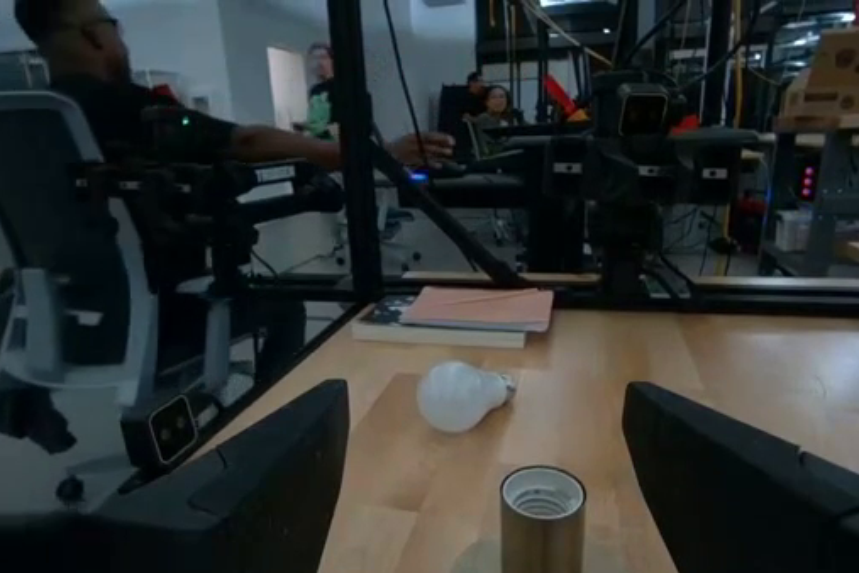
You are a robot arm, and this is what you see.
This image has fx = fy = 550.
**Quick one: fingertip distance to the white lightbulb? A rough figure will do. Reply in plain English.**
From the end effector fingertips to the white lightbulb it is 35 centimeters.

